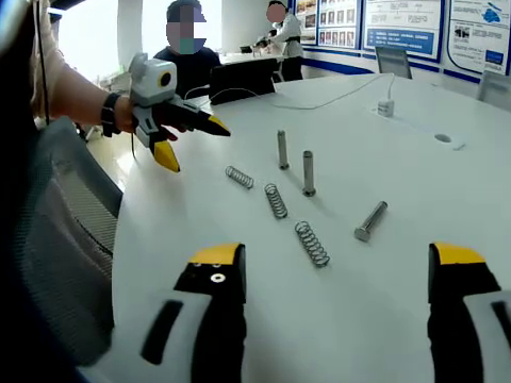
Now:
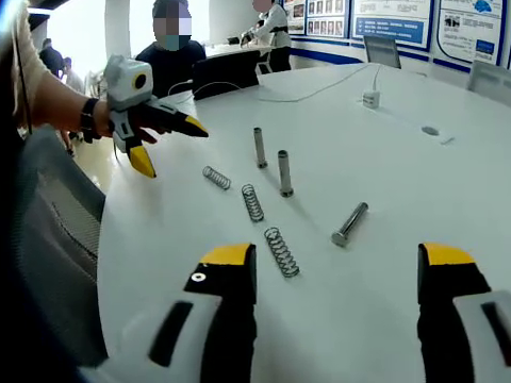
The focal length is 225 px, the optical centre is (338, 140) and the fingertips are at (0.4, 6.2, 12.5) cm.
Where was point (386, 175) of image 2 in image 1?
[402, 177]
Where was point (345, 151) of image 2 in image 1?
[363, 155]
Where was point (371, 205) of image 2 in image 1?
[389, 204]
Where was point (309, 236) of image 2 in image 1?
[332, 232]
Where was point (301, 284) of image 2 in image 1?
[328, 275]
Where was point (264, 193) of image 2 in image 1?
[287, 192]
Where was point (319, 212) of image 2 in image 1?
[341, 210]
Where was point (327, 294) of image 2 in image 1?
[351, 285]
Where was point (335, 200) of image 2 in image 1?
[355, 200]
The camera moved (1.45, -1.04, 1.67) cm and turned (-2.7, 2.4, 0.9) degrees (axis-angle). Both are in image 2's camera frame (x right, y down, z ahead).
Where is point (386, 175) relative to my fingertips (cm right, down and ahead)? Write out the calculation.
In image 1: (402, 177)
Lens distortion: too large to triangulate
Depth by eye: about 30.8 cm
Right of the camera: about 6.8 cm
Down from the camera: about 4.8 cm
From the fingertips = (right, down, depth) - fingertips = (6.8, 4.8, 30.8) - (0.4, 6.2, 12.5) = (6.4, -1.4, 18.3) cm
Between the fingers? no
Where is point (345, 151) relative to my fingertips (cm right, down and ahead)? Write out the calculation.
In image 1: (363, 155)
Lens distortion: small
With the camera's turn undone = (363, 155) rotated by (2.7, -2.4, -0.9) degrees = (354, 144)
Disparity in x = 354 - 345 = 9 px, too small to triangulate
Depth by eye: about 35.8 cm
Right of the camera = (x - centre x) * depth / focal length = (345 - 338) * 35.8 / 225 = 1.1 cm
Down from the camera = (y - centre y) * depth / focal length = (151 - 140) * 35.8 / 225 = 1.8 cm
From the fingertips = (right, down, depth) - fingertips = (1.1, 1.8, 35.8) - (0.4, 6.2, 12.5) = (0.7, -4.4, 23.3) cm
Between the fingers? no
